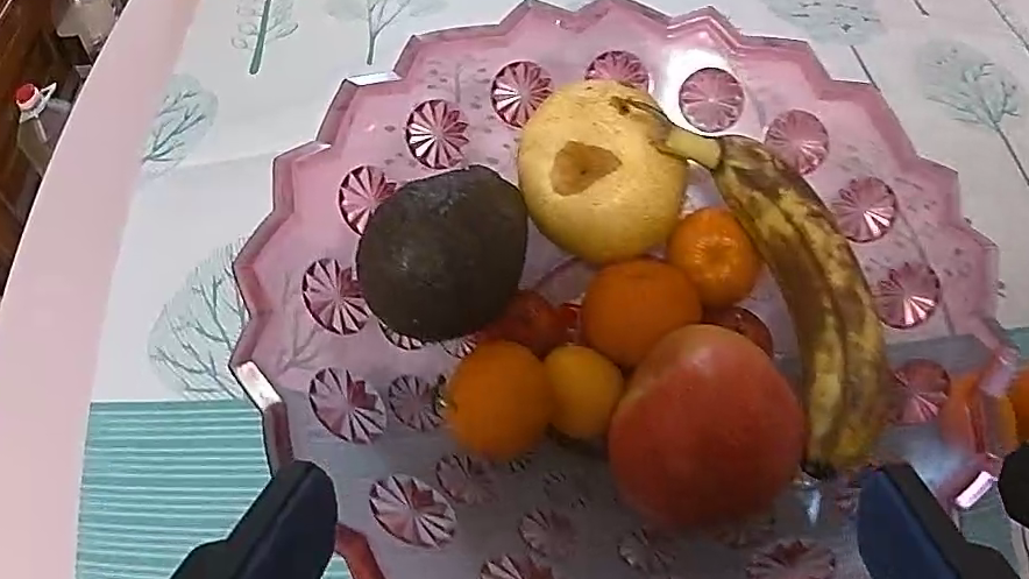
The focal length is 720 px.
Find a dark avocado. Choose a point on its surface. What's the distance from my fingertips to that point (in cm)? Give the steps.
Where the fingertips would meet: pixel (587, 466), depth ≈ 13.1 cm
Dark avocado: pixel (447, 248), depth ≈ 23.1 cm
Ahead = object depth - fingertip depth = 23.1 - 13.1 = 10.0 cm
Right of the fingertips ≈ -4.6 cm
Down from the fingertips ≈ -4.5 cm
Total distance = √(ahead² + right² + down²) = √(10.0² + (-4.6)² + (-4.5)²) = 11.9 cm
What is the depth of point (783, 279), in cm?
26.8
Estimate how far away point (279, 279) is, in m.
0.234
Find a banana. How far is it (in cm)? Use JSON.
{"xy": [815, 269], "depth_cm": 26.0}
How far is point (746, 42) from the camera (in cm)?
30.5
